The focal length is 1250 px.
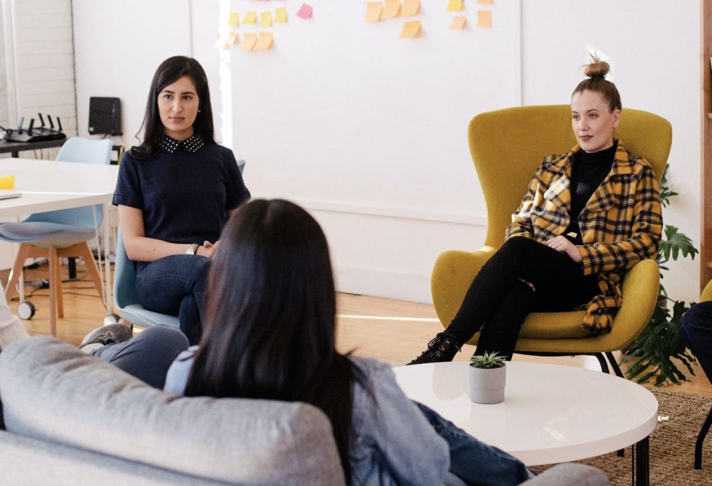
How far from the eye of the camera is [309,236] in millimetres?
1778

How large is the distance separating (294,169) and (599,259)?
2748 millimetres

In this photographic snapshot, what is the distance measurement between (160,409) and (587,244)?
7.83 ft

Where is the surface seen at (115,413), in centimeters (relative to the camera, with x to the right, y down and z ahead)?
(-34, 24, 178)

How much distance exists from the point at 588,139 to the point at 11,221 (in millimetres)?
3226

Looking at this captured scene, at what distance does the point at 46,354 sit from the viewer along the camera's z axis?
1964mm

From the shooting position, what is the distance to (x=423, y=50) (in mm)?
5721

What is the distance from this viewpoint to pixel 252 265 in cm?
176

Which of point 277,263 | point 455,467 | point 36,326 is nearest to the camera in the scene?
point 277,263

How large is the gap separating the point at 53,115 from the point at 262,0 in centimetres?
164

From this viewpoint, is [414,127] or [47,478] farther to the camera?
[414,127]

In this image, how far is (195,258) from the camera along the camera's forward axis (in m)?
3.82

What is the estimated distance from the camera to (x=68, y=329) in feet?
18.5

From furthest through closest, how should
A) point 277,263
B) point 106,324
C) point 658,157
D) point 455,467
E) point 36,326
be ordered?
1. point 36,326
2. point 658,157
3. point 106,324
4. point 455,467
5. point 277,263

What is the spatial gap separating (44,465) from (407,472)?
0.52 meters

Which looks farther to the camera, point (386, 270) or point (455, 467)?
point (386, 270)

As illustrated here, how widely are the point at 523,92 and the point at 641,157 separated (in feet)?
4.75

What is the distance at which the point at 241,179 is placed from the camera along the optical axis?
4.11 metres

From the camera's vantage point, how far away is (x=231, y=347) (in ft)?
5.89

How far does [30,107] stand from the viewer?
23.3 ft

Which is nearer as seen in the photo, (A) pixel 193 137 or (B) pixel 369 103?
(A) pixel 193 137

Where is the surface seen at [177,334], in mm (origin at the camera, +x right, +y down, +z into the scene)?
(-413, 212, 2926)

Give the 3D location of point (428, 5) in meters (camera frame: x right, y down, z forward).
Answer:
(0.33, -1.08, 5.66)
